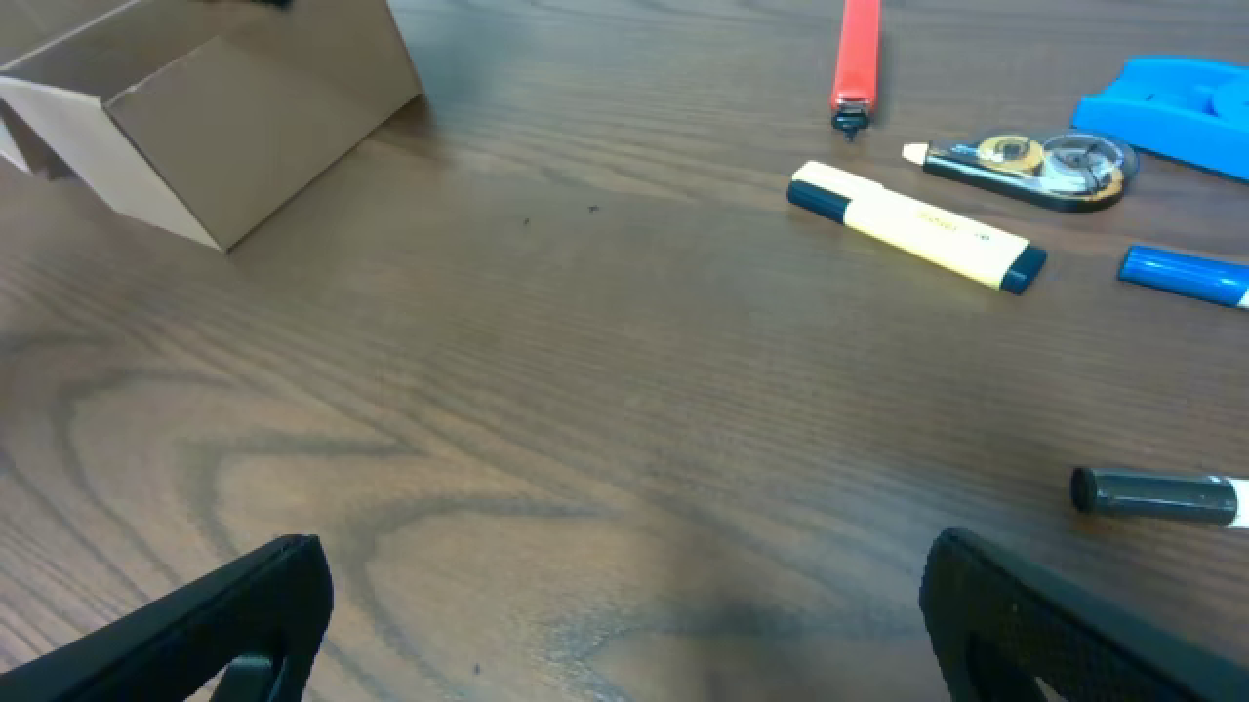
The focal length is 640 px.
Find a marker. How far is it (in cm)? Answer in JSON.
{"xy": [982, 252], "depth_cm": 26.5}
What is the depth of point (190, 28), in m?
0.441
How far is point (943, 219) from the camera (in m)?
0.280
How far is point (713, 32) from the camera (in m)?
0.464
